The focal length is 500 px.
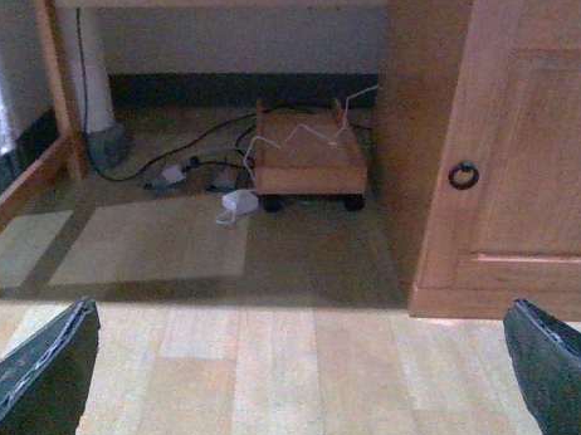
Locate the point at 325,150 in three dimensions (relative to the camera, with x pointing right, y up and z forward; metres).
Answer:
(0.092, 0.183, 1.369)

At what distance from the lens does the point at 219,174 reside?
132.4 cm

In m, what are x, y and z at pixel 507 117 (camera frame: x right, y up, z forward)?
(0.297, 0.138, 0.703)

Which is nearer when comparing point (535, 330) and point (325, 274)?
point (535, 330)

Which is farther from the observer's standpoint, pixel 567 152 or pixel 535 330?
pixel 567 152

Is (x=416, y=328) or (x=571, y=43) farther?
(x=416, y=328)

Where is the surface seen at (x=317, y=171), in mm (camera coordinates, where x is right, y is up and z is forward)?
(61, 107, 1166)

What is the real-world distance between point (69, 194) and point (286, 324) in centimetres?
69.9

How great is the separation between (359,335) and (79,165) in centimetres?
85.3

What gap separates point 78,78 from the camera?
3.985 ft

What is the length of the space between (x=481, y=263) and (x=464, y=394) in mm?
206

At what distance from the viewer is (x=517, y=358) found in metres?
0.101

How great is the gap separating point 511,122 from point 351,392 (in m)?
0.446

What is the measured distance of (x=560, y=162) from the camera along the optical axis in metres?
0.739

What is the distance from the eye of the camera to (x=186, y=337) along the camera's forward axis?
826 millimetres

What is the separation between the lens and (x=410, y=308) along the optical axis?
881 mm

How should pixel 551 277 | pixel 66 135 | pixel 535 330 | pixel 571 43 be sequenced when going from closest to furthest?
1. pixel 535 330
2. pixel 571 43
3. pixel 551 277
4. pixel 66 135

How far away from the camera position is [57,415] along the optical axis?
8.2 centimetres

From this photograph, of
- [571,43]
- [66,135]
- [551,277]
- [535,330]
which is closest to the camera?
[535,330]

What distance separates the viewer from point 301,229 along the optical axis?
1.109 metres

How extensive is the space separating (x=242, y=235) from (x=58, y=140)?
0.543 meters

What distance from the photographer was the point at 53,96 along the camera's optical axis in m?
1.162

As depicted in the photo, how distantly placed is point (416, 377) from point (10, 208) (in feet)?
2.720
